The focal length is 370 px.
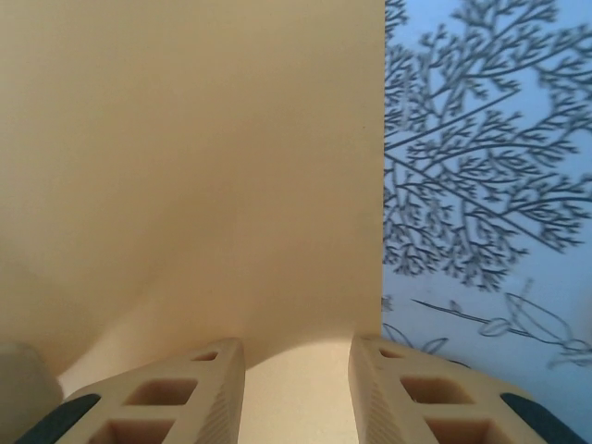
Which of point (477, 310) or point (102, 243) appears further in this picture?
point (102, 243)

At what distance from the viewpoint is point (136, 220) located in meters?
0.100

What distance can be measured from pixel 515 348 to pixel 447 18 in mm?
63

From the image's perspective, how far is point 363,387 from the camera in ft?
0.265

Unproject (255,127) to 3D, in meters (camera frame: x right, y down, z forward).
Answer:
(-0.010, -0.022, 0.087)

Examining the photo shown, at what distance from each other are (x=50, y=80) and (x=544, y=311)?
12.8 cm

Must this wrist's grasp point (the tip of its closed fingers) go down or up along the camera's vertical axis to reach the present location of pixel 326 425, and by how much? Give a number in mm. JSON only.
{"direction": "down", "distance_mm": 22}

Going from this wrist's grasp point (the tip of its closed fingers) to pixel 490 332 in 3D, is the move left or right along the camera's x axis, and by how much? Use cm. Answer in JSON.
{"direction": "right", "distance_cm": 3.8}

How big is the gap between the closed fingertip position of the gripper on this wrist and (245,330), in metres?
0.017

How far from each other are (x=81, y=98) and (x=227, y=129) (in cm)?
4.2

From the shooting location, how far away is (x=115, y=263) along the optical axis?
0.337ft

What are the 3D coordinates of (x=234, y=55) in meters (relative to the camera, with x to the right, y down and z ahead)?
(-0.015, -0.039, 0.085)

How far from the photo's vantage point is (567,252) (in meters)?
0.062

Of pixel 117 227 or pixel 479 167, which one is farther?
pixel 117 227

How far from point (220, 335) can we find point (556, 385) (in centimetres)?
7.8

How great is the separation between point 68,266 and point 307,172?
7.5 centimetres

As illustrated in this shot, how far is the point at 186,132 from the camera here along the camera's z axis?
0.092 meters

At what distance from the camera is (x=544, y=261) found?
0.065 meters

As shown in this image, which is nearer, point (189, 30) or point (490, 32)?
point (490, 32)

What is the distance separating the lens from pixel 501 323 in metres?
0.071

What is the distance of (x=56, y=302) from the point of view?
107 millimetres

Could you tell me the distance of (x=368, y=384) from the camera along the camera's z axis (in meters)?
0.076

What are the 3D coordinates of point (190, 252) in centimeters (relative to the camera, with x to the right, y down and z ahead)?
(-2.9, 0.9, 9.9)

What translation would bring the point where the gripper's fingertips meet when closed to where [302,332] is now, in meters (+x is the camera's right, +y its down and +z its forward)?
(0.001, -0.005, 0.003)
